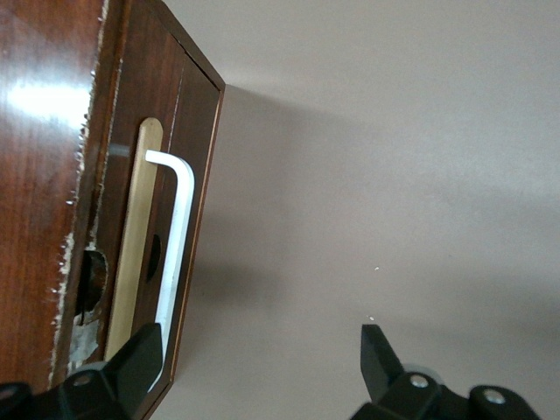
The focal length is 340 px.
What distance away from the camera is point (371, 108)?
35.4 centimetres

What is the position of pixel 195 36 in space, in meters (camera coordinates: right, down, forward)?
(-0.094, -0.192, 0.364)

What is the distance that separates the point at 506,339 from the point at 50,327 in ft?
1.334

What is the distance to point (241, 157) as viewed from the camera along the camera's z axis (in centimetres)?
36.9

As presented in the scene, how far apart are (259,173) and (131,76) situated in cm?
19.1

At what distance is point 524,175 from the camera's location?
345mm

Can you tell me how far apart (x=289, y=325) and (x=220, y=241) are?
0.120 metres

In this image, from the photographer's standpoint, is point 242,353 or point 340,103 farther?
point 242,353

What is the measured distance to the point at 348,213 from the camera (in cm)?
36.2

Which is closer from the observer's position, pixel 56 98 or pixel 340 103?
pixel 56 98

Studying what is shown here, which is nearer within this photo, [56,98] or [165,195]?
[56,98]

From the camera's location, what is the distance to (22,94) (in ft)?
0.530

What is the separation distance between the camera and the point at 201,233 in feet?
1.237

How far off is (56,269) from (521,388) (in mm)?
440

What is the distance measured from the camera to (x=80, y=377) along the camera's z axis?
0.104 m

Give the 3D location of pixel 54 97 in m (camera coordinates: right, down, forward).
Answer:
(-0.109, -0.056, 0.161)

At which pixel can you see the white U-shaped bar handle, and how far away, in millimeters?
(175, 255), 221 millimeters

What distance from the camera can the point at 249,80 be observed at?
36.3cm
